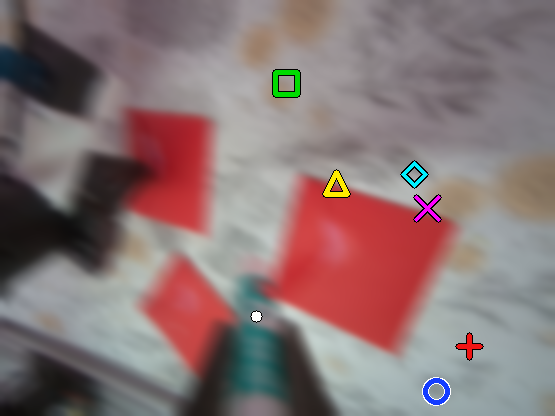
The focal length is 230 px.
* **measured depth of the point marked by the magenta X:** 17.3 cm
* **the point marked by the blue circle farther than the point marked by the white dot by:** 11.5 cm
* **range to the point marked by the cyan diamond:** 17.1 cm
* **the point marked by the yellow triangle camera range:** 18.9 cm
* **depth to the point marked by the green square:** 18.5 cm
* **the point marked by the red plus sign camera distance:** 18.2 cm
